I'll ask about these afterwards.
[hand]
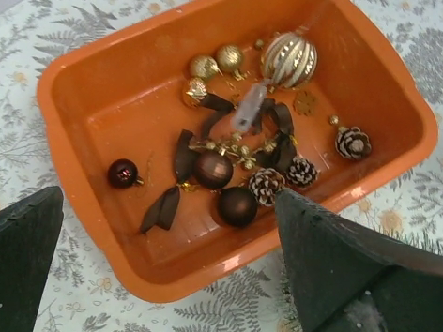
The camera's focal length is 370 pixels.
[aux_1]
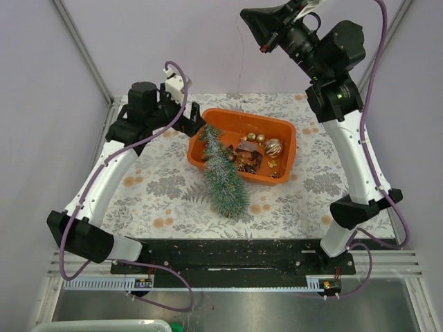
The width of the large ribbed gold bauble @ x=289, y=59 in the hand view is 0.07 m.
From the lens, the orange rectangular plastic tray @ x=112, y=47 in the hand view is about 0.41 m away.
